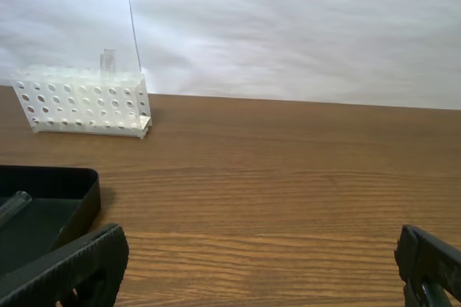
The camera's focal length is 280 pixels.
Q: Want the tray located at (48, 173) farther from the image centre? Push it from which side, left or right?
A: right
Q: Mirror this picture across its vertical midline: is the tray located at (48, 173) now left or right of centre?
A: right
